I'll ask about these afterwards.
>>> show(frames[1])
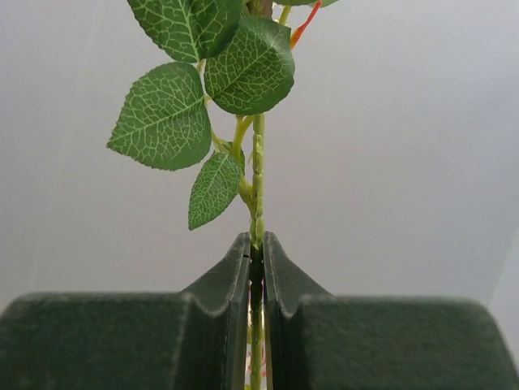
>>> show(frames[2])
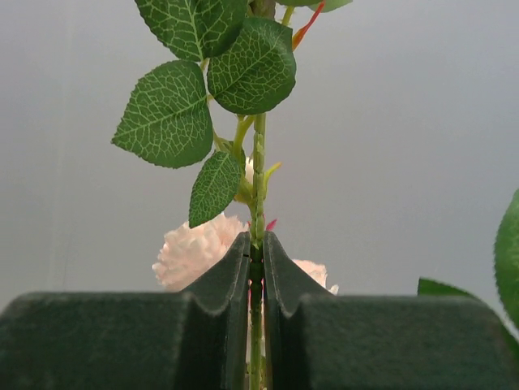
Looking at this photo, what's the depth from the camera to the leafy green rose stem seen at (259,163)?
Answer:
Approximately 130 mm.
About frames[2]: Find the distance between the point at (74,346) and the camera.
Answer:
Approximately 31 mm.
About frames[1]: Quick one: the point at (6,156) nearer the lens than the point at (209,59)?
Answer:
No.
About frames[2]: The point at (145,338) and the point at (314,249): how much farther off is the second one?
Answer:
Approximately 514 mm.
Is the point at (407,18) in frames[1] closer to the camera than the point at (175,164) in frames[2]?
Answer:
No.
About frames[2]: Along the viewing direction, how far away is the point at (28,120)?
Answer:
Approximately 578 mm.
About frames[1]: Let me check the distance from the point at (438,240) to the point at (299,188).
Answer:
Approximately 262 mm.
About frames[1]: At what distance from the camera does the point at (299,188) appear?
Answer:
Approximately 565 mm.
